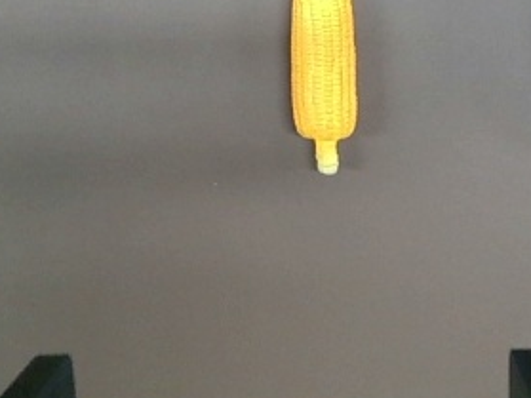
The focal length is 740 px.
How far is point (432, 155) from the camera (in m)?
0.608
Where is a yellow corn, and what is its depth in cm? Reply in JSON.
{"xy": [324, 23], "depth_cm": 54.7}
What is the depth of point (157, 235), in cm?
62.5
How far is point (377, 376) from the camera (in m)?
0.649
